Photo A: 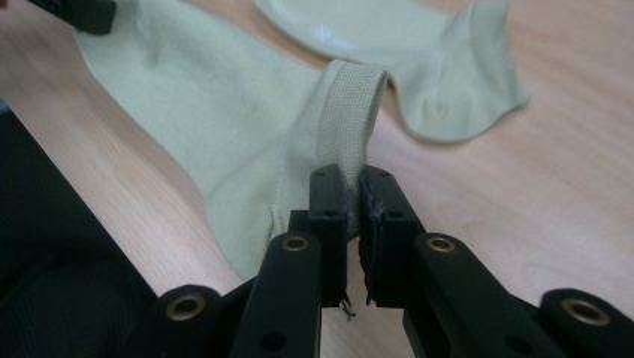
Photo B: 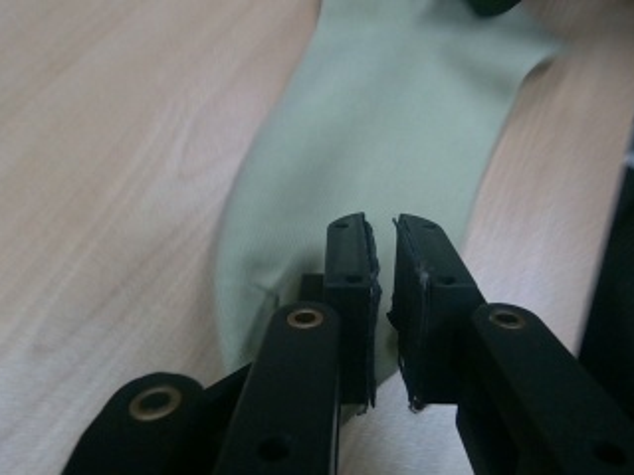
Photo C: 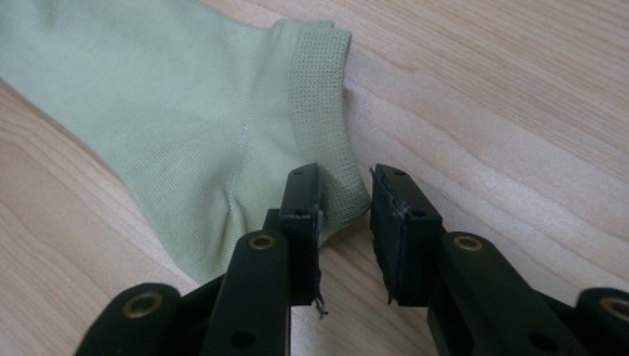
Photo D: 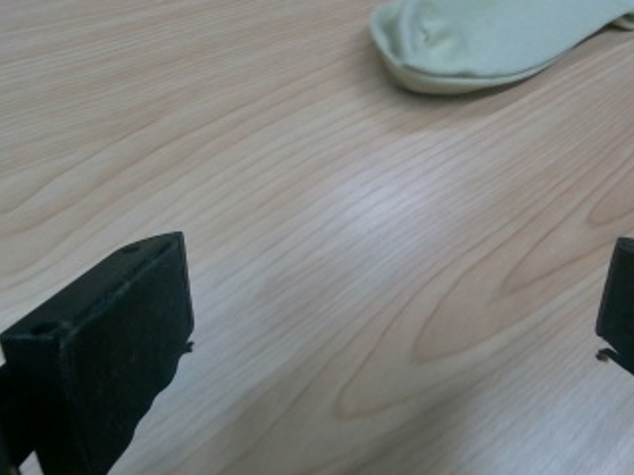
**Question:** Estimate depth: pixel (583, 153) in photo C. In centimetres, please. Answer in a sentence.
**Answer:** Pixel (583, 153) in photo C appears at a camera distance of 11.6 cm.

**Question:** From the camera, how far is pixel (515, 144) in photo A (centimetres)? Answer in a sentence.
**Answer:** Looking through the camera, pixel (515, 144) in photo A is about 17.6 cm away.

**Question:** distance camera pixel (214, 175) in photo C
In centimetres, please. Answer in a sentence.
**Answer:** Seen from the camera, pixel (214, 175) in photo C lies at a depth of 10.7 cm.

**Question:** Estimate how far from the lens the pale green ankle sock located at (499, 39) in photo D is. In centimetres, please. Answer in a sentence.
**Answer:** The camera's distance to the pale green ankle sock located at (499, 39) in photo D comes out to 21.3 cm.

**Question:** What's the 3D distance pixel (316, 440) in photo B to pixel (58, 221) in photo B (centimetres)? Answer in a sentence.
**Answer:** The distance of pixel (316, 440) in photo B from pixel (58, 221) in photo B is about 10.9 cm.

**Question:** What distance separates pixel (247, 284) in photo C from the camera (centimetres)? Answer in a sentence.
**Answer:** Looking through the camera, pixel (247, 284) in photo C is about 5.7 cm away.

